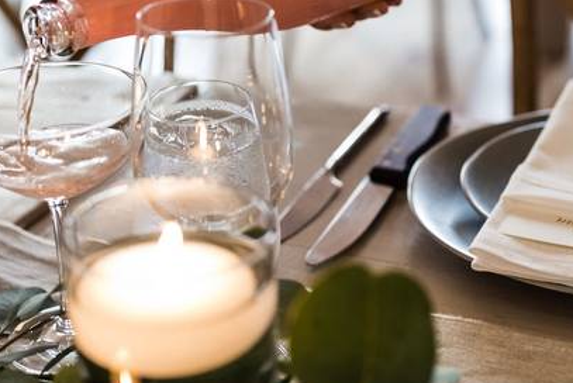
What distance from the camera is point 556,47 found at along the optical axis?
322 centimetres

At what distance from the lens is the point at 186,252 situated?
54 cm

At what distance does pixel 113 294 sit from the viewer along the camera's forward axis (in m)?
0.52

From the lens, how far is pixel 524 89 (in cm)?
137

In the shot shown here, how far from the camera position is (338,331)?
1.68 ft

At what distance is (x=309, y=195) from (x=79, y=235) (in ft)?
1.33

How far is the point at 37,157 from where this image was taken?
0.75 meters

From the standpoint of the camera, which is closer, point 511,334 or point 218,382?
point 218,382

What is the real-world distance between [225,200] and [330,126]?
525mm

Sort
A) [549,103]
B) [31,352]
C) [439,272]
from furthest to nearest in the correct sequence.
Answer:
[549,103], [439,272], [31,352]

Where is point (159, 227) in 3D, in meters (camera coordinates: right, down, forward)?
(-0.06, 0.02, 0.56)

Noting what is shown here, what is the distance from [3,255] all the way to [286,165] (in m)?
0.25

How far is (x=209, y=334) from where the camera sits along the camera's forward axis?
1.63ft

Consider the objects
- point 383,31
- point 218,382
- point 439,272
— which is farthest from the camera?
point 383,31

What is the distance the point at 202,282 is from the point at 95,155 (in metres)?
0.25

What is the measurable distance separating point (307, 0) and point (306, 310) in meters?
0.44

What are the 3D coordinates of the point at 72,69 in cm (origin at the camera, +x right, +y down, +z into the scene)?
(-15, -9, 85)

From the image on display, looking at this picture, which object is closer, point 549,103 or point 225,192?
point 225,192

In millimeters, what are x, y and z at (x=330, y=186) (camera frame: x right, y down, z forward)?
(34, -4, 924)

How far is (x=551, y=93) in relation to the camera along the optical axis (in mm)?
2981

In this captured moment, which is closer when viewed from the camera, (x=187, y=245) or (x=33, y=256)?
(x=187, y=245)

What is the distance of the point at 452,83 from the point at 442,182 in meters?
2.24

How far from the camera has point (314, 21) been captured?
94cm
